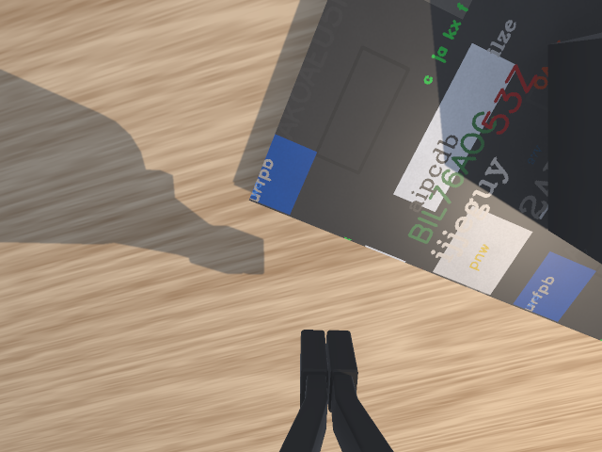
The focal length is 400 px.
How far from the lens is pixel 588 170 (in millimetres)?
126

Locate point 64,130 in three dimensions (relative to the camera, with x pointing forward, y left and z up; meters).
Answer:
(0.156, 0.092, 0.037)

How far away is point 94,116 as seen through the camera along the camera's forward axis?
0.154 metres

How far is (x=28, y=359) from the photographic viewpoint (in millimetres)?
194

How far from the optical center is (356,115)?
0.142m

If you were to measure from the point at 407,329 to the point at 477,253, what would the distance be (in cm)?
5.0

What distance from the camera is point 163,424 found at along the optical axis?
20.8 cm

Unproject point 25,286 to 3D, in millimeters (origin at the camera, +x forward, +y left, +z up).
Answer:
(180, 124, -27)

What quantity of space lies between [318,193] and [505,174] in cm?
7.0

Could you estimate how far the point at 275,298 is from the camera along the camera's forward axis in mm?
182

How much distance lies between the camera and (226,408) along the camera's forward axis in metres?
0.204

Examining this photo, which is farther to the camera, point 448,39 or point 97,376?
point 97,376

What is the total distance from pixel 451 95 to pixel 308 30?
0.055 meters

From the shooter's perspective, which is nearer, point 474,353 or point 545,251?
point 545,251

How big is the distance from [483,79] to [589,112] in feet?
0.111

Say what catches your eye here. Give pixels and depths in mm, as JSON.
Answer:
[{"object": "book", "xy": [437, 145], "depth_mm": 146}]

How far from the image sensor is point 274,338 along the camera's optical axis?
0.189m

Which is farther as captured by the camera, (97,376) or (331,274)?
(97,376)
